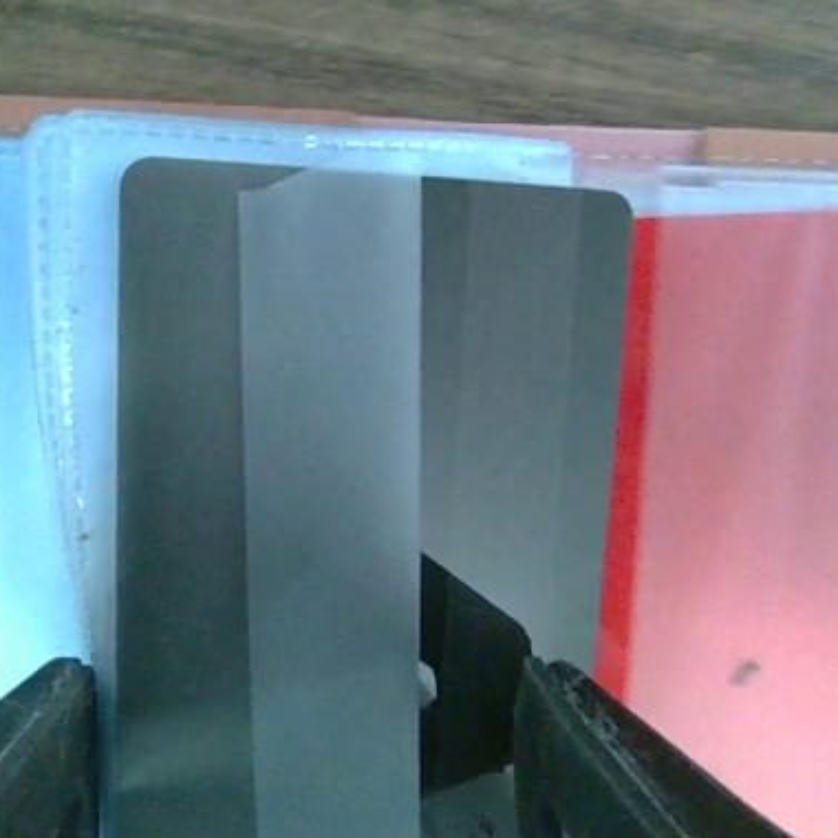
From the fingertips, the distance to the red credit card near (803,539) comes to 6.2 centimetres.
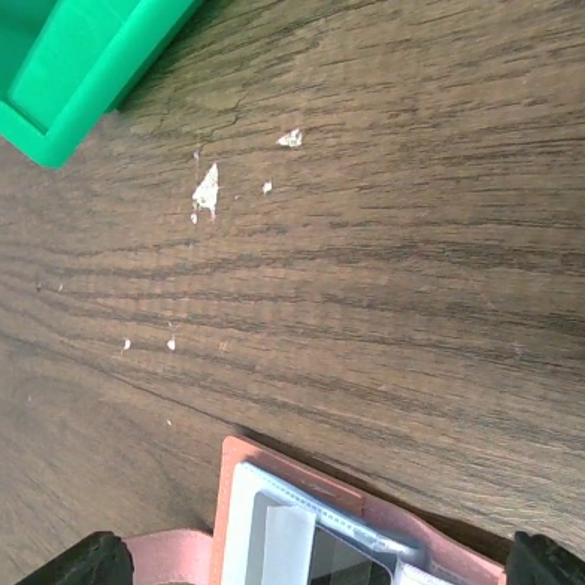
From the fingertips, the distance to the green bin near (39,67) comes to 18.2 centimetres.
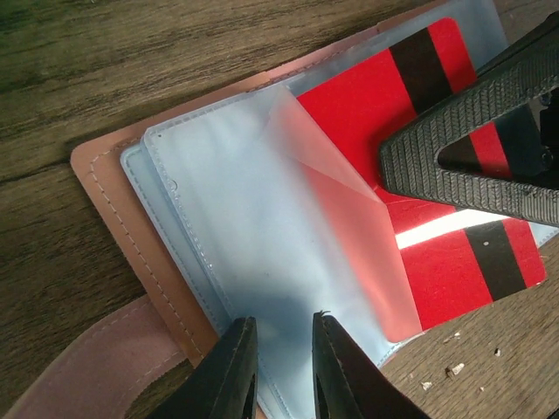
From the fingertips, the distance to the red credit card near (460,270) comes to 5.7 centimetres.
